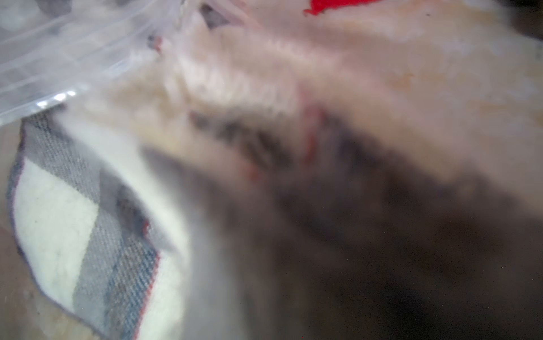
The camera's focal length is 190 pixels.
**Question:** Tell me the distance between point (75,263) and point (282,309). In centimetres, please. Roughly is fine. Don't use digits.
**Answer:** fourteen centimetres

**Question:** Distance from point (280,293) to point (464,57) in centimetres? Roughly is fine. Don't use digits.
**Answer:** nineteen centimetres

**Question:** How far back from the lens is point (282,309) in centimetres? Roughly is fine. Don't use digits.
**Answer:** twelve centimetres

**Question:** What's the distance from my viewpoint to point (464,57) in centimetres? Roughly is fine. Don't use digits.
**Answer:** thirteen centimetres

**Question:** Which one's nearer, point (143,302) or point (400,86)?
**Answer:** point (143,302)

**Question:** what is distance of point (280,293) to the camera
In centimetres, please. Roughly is fine. Don't use digits.
**Answer:** twelve centimetres

**Question:** Depth of point (75,263) from the viewer in centimetres? Roughly is fine. Don't use digits.
**Answer:** thirteen centimetres

